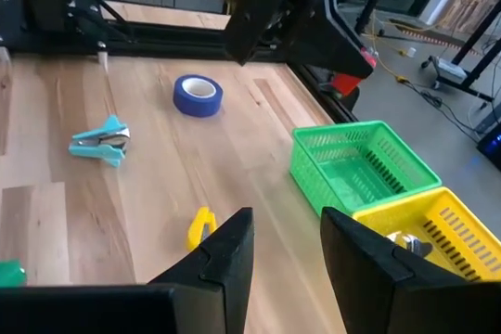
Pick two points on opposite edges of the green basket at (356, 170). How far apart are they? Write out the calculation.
Actual size ~ 15.8 cm
Edge pixels: (292, 175), (423, 161)
Apparent size = sqrt((423 - 292)**2 + (175 - 161)**2) = 132 px
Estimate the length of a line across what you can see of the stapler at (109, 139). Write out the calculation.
Actual size ~ 4.6 cm
Edge pixels: (84, 132), (127, 145)
Apparent size = sqrt((127 - 84)**2 + (145 - 132)**2) = 45 px
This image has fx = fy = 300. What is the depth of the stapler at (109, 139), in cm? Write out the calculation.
Distance = focal length * actual size / apparent size = 300 * 4.6 / 45 = 30.7 cm
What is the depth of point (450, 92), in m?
3.219
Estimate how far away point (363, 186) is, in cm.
38.5
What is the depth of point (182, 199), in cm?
29.7
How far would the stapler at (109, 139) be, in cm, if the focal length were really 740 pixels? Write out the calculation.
Distance = focal length * actual size / apparent size = 740 * 4.6 / 45 = 75.6 cm
